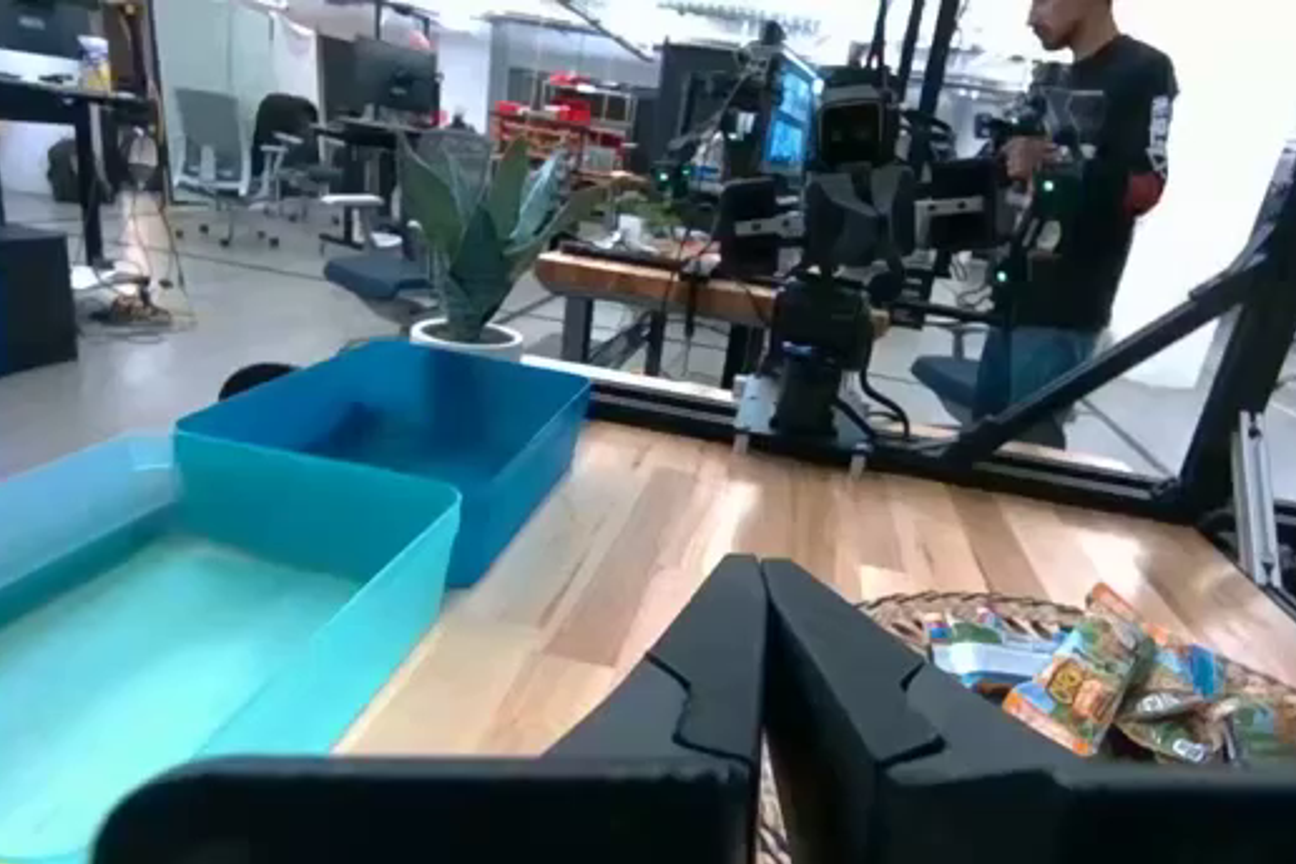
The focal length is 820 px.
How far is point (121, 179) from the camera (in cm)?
367.5
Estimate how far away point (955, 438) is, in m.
0.79
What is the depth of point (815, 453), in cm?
76.6
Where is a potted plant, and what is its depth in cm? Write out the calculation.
Location: (486, 217)
Opposite edges: (474, 353), (505, 152)
Span in pixels = √((505 - 474)² + (353 - 152)²) = 203 px
Actual span ≈ 17.3 cm
Distance = focal length · actual span / span in pixels = 820 · 17.3 / 203 = 69.9 cm
